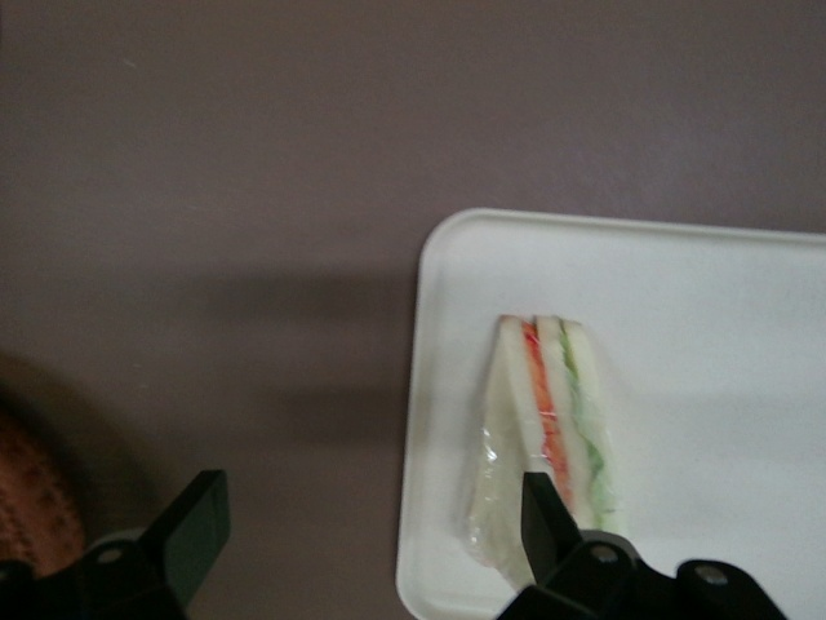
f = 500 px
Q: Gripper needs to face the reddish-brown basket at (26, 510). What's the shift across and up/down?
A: 8 inches to the left and 3 inches down.
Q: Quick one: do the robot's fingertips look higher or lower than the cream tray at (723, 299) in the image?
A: The robot's fingertips are lower in the image.
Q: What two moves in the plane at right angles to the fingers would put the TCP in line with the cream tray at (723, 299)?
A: Roughly 7 inches to the right and 2 inches up.
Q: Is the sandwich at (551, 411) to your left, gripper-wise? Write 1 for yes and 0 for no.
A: 0
